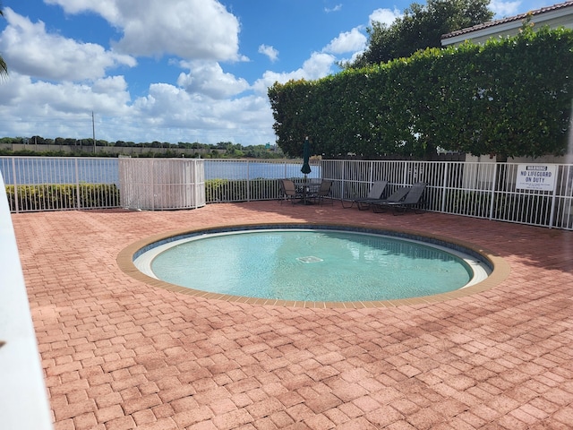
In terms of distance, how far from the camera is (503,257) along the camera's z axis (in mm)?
7730

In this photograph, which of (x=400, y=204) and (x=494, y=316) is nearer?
(x=494, y=316)

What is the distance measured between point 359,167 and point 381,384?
46.5 ft

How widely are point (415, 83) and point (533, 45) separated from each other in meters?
3.93

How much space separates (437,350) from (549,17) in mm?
16693

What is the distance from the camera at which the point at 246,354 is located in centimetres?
378

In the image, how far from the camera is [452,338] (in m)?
4.22

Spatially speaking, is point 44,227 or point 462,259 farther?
point 44,227

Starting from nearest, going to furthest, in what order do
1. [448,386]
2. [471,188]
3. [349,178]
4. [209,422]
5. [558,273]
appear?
[209,422] < [448,386] < [558,273] < [471,188] < [349,178]

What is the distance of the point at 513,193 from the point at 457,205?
1.89 m

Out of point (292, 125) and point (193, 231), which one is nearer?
point (193, 231)

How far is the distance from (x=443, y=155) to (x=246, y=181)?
8.53 m

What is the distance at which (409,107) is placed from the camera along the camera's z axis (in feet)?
48.5

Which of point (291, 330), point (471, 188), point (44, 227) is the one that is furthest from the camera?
point (471, 188)

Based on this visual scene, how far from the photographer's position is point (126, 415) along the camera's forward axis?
113 inches

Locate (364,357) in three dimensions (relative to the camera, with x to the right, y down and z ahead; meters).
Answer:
(0.73, 1.34, 3.74)

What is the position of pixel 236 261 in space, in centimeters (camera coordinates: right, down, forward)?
(-106, 98, 849)

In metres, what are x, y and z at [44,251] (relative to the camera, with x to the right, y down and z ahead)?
(-4.74, 0.71, 7.82)

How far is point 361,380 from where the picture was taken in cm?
336

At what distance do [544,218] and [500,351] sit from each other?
9146 mm

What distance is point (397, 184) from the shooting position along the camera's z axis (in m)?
15.3

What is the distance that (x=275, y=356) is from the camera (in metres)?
3.76

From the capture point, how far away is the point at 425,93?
14227mm
